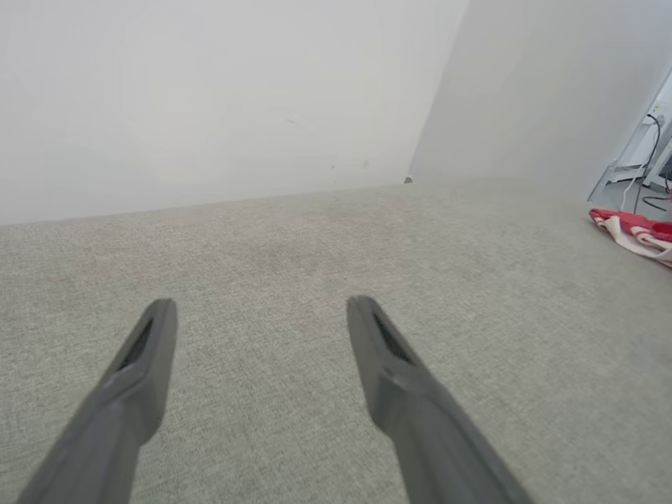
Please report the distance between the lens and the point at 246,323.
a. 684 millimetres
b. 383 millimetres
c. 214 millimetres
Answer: c
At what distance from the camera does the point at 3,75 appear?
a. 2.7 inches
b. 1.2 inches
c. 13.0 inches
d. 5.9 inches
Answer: c
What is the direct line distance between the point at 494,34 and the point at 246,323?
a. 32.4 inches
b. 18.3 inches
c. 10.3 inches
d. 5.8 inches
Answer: a
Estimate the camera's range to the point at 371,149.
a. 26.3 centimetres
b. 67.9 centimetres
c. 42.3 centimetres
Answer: b
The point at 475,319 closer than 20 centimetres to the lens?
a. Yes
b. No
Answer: b
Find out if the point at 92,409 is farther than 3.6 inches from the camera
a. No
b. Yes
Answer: a
